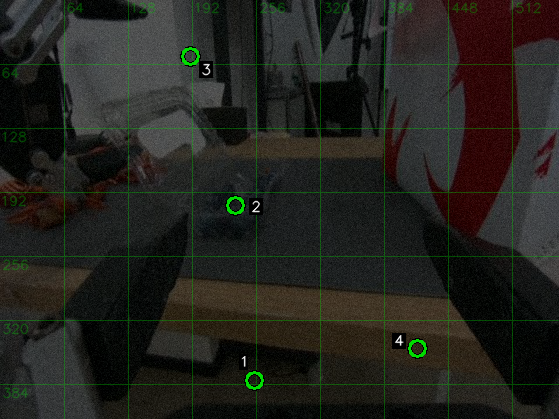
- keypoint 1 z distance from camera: 1146 mm
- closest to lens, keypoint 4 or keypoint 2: keypoint 4
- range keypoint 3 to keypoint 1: 947 mm
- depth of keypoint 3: 934 mm
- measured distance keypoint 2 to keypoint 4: 201 mm
